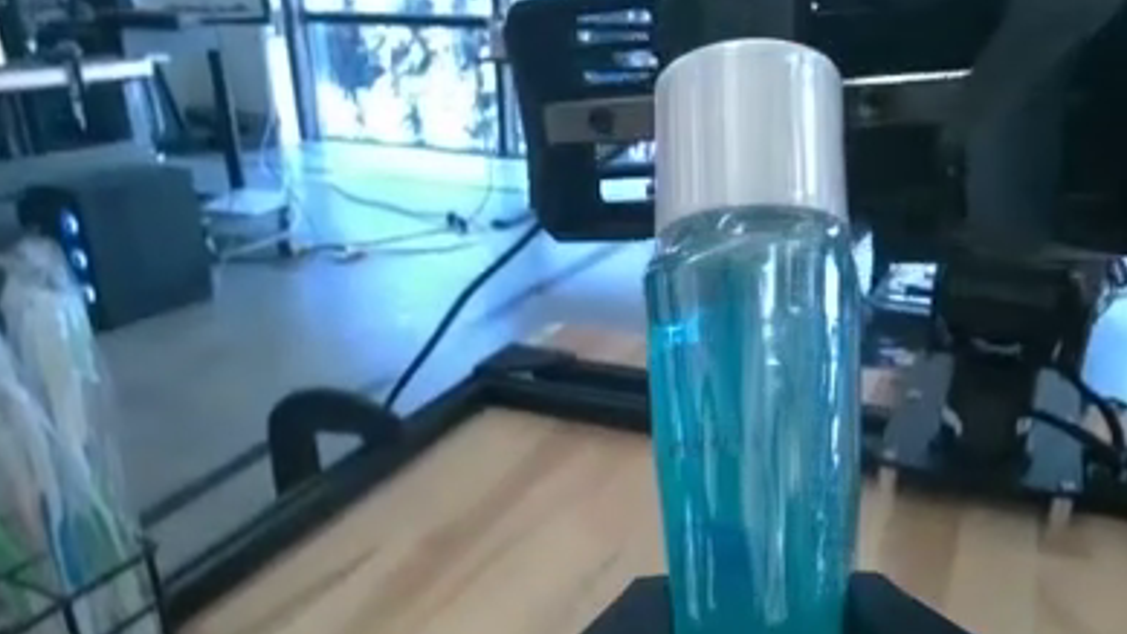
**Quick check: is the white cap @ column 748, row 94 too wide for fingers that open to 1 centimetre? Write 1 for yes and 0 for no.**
1

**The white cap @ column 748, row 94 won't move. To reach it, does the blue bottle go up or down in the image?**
up

